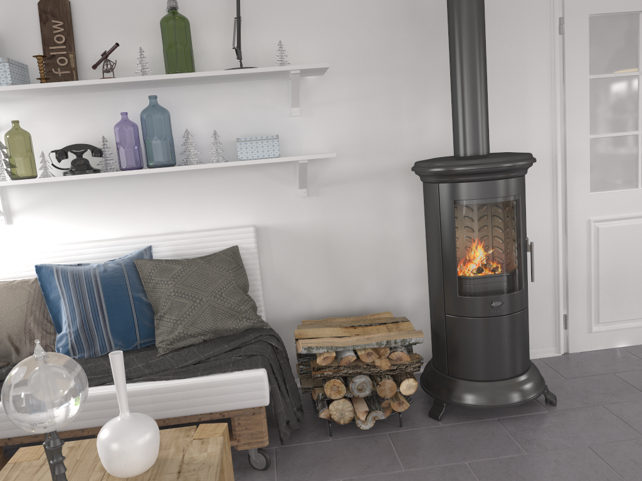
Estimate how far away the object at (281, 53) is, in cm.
265.9
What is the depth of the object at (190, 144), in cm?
271.4
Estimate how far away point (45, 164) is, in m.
2.522
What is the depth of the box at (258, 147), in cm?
271.8
